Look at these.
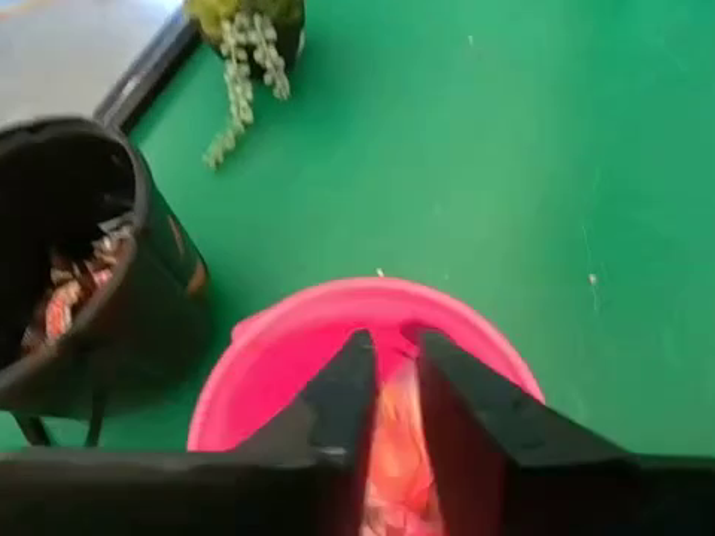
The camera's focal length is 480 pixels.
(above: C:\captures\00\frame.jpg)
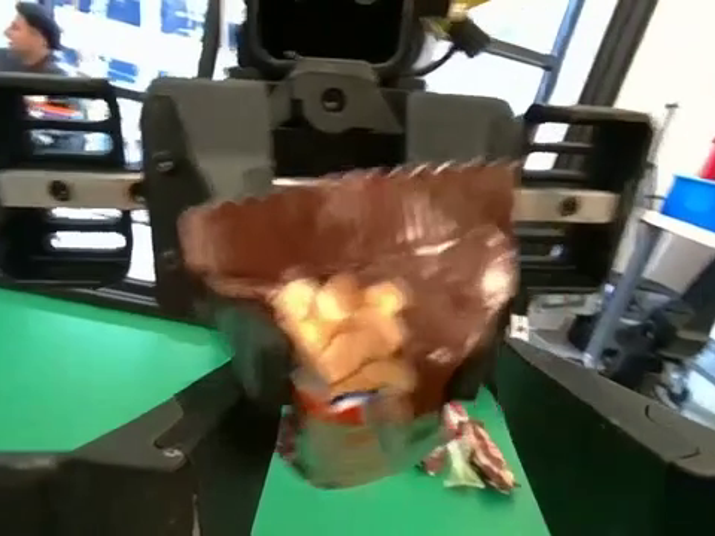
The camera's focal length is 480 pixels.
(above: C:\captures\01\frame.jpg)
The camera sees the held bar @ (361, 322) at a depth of 7.0 cm.
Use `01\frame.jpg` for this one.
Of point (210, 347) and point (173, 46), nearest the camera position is point (210, 347).
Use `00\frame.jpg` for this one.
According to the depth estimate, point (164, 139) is 45.7 cm from the camera.
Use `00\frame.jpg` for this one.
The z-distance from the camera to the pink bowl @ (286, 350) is 22.5 cm.
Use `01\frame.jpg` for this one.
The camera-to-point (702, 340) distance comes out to 69.4 cm.
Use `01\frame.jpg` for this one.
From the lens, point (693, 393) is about 275.8 cm away.
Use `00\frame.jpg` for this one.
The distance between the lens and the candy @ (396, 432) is 25.2 cm.
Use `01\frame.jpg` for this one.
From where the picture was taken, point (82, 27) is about 282.8 cm away.
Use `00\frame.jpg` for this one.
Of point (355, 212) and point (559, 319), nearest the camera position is point (559, 319).
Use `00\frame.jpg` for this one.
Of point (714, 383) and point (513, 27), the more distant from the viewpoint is point (513, 27).
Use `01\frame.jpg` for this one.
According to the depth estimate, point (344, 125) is 13.2 cm from the camera.
